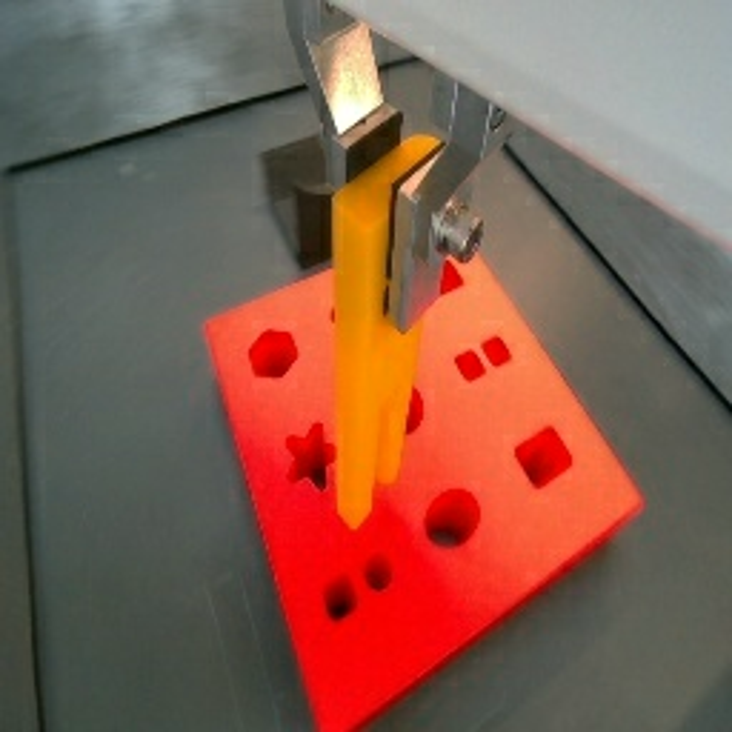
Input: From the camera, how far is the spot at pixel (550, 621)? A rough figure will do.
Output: I'd say 12 inches.
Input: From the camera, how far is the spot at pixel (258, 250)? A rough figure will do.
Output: I'd say 18 inches.
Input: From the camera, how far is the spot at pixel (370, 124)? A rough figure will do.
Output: I'd say 5 inches.
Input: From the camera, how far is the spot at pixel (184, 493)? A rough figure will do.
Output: I'd say 13 inches.
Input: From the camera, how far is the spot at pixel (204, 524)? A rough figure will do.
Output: I'd say 13 inches.
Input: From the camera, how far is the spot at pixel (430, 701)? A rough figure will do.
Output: I'd say 11 inches.
